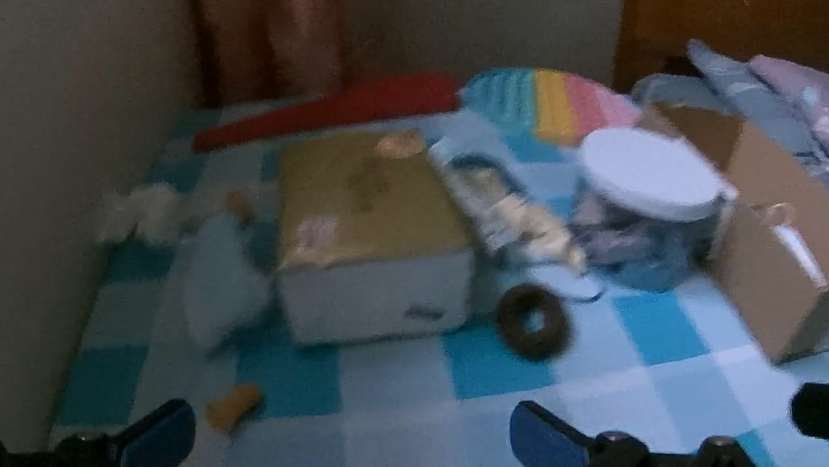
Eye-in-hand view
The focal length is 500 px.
Between the brown scrunchie and the image centre, which has the smaller pixel x-coordinate, the object or the centre?
The centre.
If the brown scrunchie slid sideways at a constant speed, which way, right or left, would get it out of the photo sooner?
Right.
If a report wrongly lists one of the brown scrunchie or the box seen at <374, 245> as the larger, which one does it list?
The brown scrunchie.
Is this statement false or true: the box seen at <374, 245> is larger than the brown scrunchie in real life?
True.
